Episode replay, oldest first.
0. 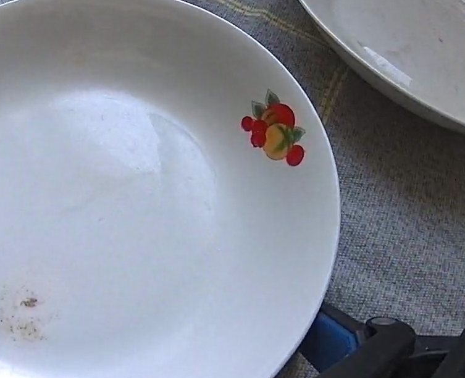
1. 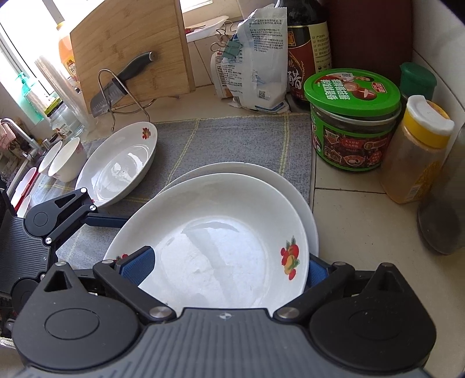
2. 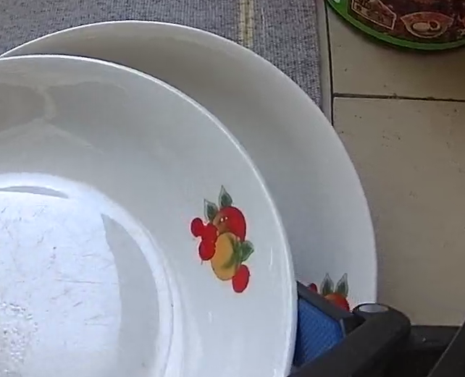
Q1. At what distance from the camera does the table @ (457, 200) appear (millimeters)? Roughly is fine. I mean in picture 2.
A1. 200 mm

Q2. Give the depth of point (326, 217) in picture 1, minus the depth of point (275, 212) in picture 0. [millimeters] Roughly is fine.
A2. 31 mm

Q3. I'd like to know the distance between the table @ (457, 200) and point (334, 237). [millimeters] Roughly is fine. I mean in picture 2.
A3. 72 mm

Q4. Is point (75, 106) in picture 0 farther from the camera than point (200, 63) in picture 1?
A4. no

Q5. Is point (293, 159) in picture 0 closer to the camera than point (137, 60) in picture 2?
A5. yes

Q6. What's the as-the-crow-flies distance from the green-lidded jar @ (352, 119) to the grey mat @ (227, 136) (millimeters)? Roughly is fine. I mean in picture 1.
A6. 180 mm

